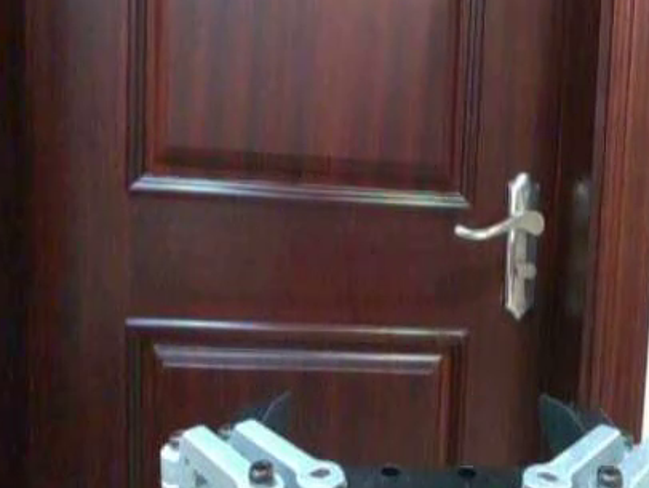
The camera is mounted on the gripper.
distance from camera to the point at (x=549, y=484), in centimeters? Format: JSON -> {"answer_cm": 13.4}
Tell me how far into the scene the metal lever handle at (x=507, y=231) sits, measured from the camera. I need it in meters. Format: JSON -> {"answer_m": 0.715}
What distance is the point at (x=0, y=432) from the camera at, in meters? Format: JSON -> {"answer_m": 0.735}
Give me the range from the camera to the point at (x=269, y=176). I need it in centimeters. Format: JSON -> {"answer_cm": 74.3}
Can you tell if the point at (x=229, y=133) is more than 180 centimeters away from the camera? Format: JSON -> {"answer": false}
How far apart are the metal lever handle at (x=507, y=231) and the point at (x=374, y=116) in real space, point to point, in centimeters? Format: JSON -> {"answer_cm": 22.3}
